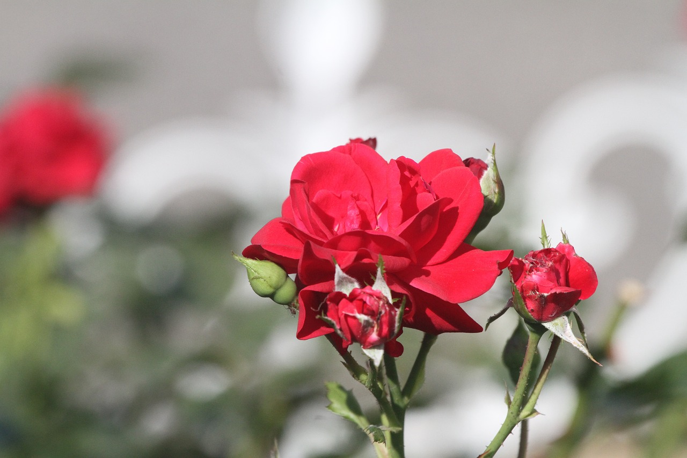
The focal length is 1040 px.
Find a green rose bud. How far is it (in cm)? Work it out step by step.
Pixel: (487, 190)
Endpoints: (470, 242), (495, 144)
Span in the image = √((495 − 470)² + (242 − 144)²) = 101 px
Real span ≈ 2.8 cm
Distance from the camera = focal length × real span / span in the image = 1040 × 2.8 / 101 = 28.8 cm
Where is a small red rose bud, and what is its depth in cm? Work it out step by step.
Pixel: (550, 283)
Endpoints: (513, 298), (591, 266)
Span in the image = √((591 − 513)² + (298 − 266)²) = 84 px
Real span ≈ 2.2 cm
Distance from the camera = focal length × real span / span in the image = 1040 × 2.2 / 84 = 27.2 cm
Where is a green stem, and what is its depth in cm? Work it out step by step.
Pixel: (517, 397)
Endpoints: (490, 457), (539, 331)
Span in the image = √((539 − 490)² + (457 − 331)²) = 135 px
Real span ≈ 3.6 cm
Distance from the camera = focal length × real span / span in the image = 1040 × 3.6 / 135 = 27.7 cm
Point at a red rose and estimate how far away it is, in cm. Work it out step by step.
Pixel: (387, 229)
Endpoints: (268, 223), (511, 256)
Span in the image = √((511 − 268)² + (256 − 223)²) = 245 px
Real span ≈ 6.5 cm
Distance from the camera = focal length × real span / span in the image = 1040 × 6.5 / 245 = 27.6 cm
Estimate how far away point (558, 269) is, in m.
0.270
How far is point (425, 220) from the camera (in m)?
0.265
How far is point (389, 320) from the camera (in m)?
0.261
